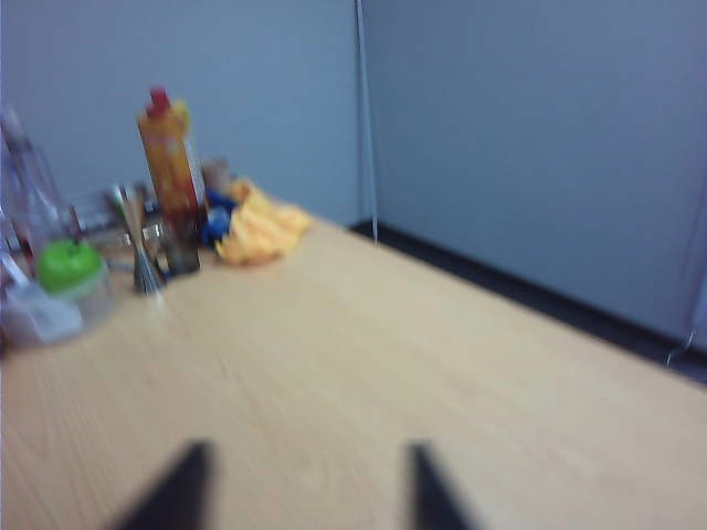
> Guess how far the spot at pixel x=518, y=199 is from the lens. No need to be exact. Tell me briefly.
Roughly 215cm.
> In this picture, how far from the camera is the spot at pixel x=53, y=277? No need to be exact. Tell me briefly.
Somewhere near 72cm.
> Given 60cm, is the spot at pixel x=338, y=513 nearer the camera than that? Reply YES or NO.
YES
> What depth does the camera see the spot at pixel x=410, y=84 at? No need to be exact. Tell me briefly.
Somewhere near 232cm.
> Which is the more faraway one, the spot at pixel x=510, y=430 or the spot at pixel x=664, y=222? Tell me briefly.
The spot at pixel x=664, y=222, I'd say.
